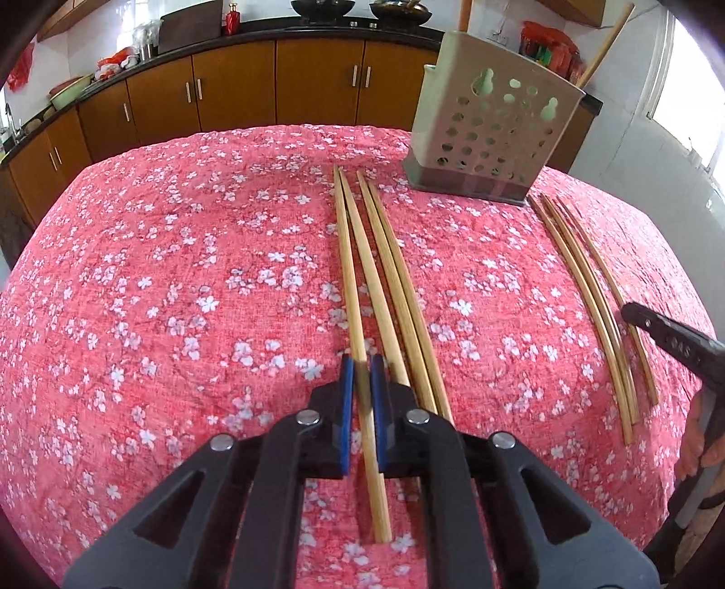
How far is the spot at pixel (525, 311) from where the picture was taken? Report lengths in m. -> 0.163 meters, roughly.
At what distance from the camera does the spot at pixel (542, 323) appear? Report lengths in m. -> The spot at pixel (542, 323) sits about 0.159 meters away.
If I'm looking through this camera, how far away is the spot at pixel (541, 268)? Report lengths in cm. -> It's about 19.1 centimeters away.
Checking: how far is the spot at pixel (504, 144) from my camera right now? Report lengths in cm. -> It's about 18.8 centimeters away.
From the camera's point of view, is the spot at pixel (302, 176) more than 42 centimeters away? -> No.
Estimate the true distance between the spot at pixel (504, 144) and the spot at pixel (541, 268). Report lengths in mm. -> That's roughly 109 millimeters.
